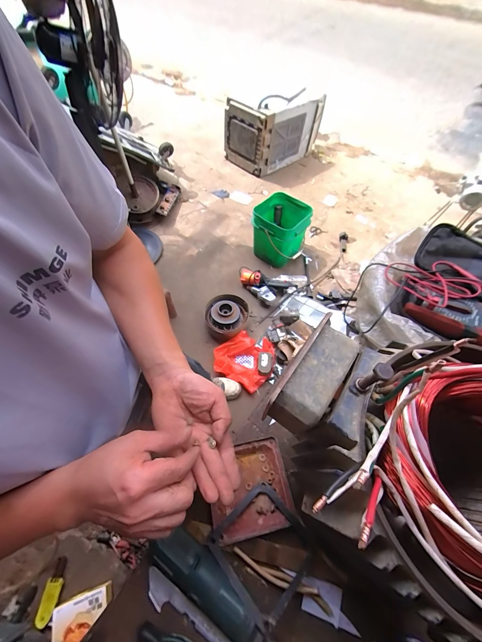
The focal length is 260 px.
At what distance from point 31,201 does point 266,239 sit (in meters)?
1.511

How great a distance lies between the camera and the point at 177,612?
34.4 cm

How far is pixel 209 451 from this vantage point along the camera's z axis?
0.313 meters

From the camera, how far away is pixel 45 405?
251 millimetres

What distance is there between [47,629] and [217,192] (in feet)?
9.152

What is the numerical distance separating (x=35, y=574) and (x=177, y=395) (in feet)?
3.901

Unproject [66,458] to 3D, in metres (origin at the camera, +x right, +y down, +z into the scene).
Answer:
(-0.186, 0.148, 0.279)

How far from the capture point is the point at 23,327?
0.707ft

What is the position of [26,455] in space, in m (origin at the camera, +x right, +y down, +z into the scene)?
(-0.196, 0.123, 0.239)

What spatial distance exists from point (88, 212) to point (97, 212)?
0.038 feet

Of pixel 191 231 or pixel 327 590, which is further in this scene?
pixel 191 231

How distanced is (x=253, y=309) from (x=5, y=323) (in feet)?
4.641

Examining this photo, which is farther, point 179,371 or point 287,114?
point 287,114

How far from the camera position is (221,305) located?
1.472 m

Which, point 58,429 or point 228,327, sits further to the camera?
point 228,327

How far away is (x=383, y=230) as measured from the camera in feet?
7.099

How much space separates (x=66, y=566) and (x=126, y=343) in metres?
1.119

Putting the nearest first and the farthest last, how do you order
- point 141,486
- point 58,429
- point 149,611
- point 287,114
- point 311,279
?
point 141,486
point 58,429
point 149,611
point 311,279
point 287,114

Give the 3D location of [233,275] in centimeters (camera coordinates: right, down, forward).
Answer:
(-5.1, -29.9, 172.8)

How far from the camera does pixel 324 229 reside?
2.214m

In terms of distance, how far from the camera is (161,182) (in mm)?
2208

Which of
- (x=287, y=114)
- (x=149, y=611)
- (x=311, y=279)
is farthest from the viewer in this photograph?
(x=287, y=114)

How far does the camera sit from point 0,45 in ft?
0.568
